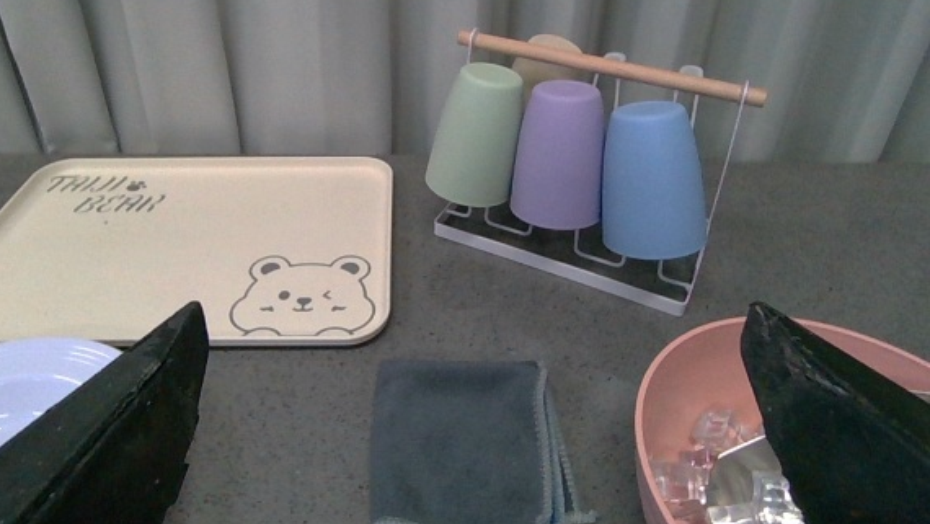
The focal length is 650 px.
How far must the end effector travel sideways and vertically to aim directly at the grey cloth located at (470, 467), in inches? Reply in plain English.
Slide 1.1 inches right and 11.1 inches down.
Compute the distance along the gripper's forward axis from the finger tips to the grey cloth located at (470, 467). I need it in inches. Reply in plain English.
6.9 inches from the fingertips.
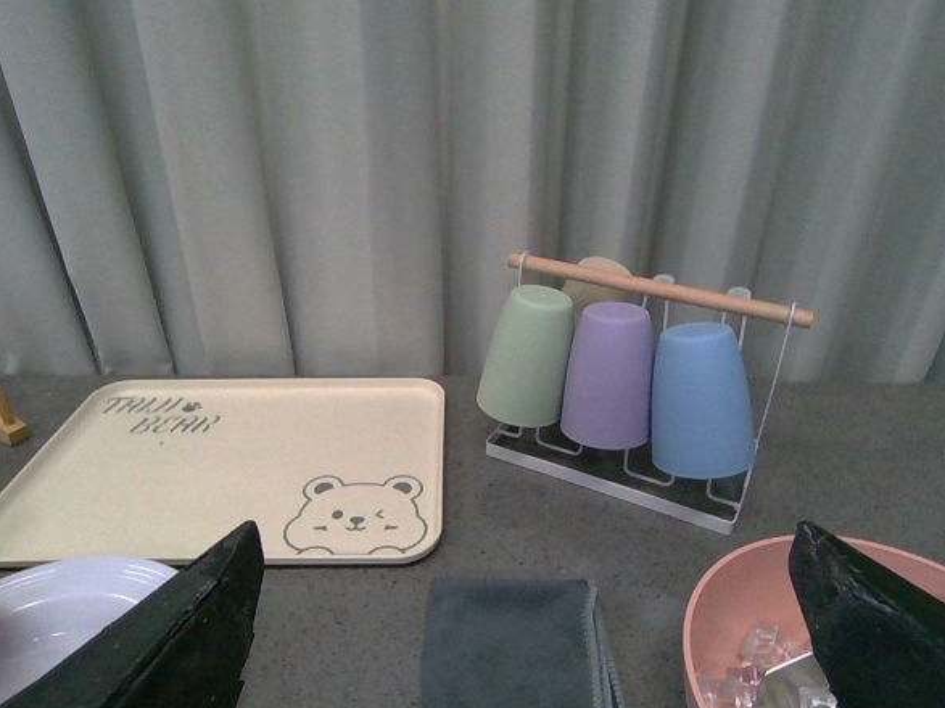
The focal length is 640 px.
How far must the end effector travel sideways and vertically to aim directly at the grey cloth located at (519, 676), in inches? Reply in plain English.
Slide 1.1 inches right and 11.1 inches down.
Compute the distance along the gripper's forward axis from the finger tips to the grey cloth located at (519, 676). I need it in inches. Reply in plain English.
7.1 inches from the fingertips.
